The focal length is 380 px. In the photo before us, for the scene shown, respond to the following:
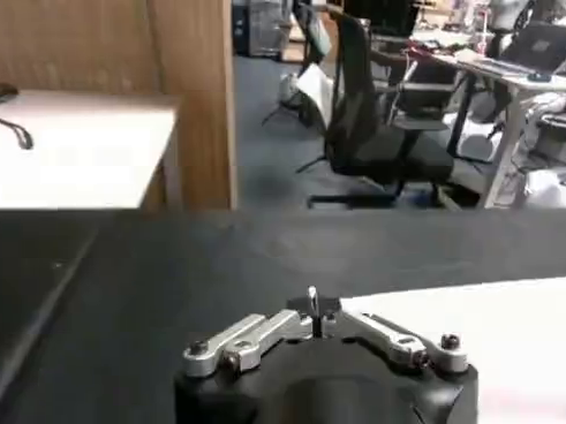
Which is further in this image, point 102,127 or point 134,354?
point 102,127

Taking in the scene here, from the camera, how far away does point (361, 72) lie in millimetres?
1472

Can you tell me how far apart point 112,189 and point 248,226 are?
0.237 m

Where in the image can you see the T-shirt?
(528,333)

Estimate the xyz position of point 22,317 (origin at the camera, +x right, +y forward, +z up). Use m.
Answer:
(-0.233, 0.345, -0.094)

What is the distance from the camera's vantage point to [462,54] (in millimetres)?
1934

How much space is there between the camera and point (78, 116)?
85.3cm

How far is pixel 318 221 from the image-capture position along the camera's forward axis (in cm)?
50.4

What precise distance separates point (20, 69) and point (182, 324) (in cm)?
110.8

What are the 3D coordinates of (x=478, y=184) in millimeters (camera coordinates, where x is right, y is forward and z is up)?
(1266, 2406, 175)

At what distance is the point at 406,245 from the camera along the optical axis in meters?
0.467

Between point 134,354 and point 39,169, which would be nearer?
point 134,354

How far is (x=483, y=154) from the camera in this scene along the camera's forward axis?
2.834m

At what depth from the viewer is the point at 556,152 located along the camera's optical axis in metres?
2.897

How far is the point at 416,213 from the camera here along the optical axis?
533 millimetres

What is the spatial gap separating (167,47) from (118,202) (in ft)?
2.249

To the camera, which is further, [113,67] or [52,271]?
[113,67]

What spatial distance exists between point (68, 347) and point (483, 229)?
0.494 metres
